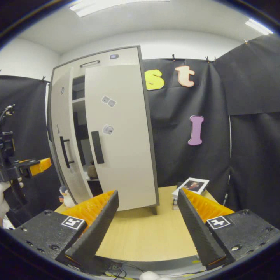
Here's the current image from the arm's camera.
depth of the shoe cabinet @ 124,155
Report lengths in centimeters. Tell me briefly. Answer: Looks like 51.1 centimetres.
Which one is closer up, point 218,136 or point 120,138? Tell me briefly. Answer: Looks like point 120,138.
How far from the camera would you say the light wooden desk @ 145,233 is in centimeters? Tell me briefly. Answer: About 45.1 centimetres.
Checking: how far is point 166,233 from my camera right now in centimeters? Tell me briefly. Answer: Estimated at 43.3 centimetres.
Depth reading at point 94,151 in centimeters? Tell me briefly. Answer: Estimated at 47.1 centimetres.
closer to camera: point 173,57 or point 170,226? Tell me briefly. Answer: I'd say point 170,226.
